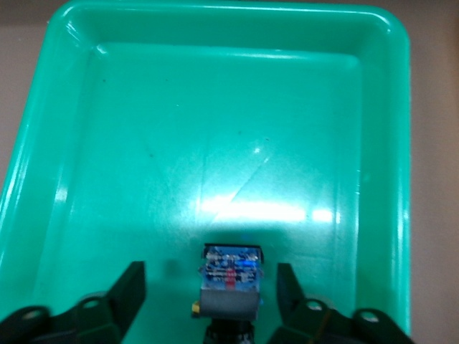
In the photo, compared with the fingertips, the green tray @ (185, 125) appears higher.
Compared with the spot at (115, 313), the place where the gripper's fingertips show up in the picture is higher.
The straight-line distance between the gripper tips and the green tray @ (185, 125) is 106 millimetres.
